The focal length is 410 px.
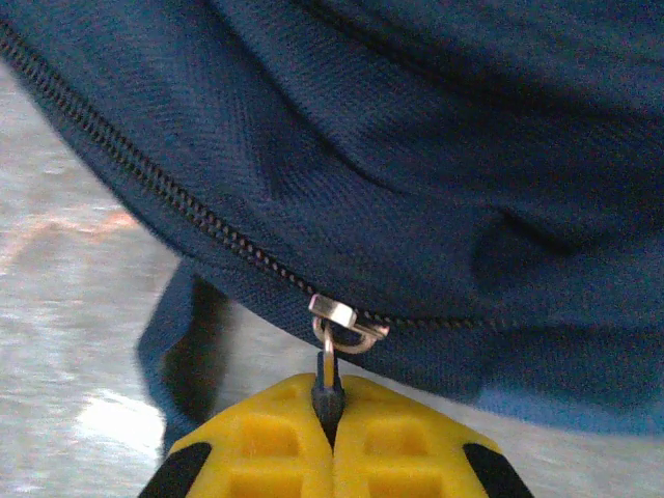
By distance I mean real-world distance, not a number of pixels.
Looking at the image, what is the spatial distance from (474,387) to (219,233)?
0.069 meters

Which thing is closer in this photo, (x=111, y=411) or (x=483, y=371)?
(x=483, y=371)

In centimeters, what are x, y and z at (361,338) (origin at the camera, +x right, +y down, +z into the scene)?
(0.6, 2.1, 9.3)

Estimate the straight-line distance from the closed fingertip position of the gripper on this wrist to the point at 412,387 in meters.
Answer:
0.019

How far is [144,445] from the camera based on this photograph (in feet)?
0.364

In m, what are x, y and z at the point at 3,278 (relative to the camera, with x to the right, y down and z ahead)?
(-0.101, 0.010, 0.121)

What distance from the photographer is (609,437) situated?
103 mm

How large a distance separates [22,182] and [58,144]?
0.63 inches

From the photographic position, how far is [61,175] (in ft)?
0.410

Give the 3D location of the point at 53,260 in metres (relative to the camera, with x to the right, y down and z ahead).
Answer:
(-0.085, 0.005, 0.121)

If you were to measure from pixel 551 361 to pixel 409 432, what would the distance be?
3.7 centimetres

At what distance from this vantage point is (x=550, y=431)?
10.4 centimetres

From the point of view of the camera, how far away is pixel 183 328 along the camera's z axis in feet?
0.367

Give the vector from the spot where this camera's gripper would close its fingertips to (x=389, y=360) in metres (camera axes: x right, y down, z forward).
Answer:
(0.012, -0.009, 0.001)

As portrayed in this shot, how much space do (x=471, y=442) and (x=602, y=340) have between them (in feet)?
0.139

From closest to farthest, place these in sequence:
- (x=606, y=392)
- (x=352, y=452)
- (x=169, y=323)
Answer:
(x=352, y=452)
(x=606, y=392)
(x=169, y=323)

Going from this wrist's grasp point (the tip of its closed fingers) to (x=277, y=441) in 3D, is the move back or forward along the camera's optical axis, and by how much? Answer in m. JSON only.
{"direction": "back", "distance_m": 0.022}

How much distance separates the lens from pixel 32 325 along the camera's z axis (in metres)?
0.119

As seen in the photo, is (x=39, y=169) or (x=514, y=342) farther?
(x=39, y=169)

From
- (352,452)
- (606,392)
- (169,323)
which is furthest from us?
(169,323)

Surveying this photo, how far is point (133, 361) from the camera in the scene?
11.5 centimetres

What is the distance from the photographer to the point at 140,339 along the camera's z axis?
0.113m

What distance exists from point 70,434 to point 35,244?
2.23 inches

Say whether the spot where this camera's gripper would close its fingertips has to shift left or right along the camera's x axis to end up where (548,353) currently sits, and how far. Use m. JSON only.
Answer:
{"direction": "right", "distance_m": 0.045}

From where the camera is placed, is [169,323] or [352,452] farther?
[169,323]

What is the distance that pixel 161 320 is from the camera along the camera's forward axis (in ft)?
0.370
